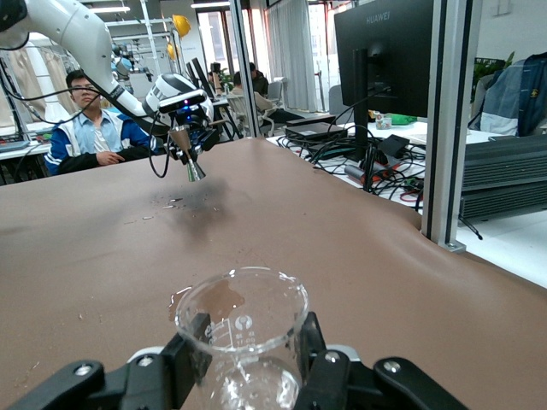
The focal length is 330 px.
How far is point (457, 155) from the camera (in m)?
0.473
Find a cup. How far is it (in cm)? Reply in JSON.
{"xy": [245, 359], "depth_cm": 12.1}
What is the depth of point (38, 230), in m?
0.820
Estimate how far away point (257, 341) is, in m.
0.161
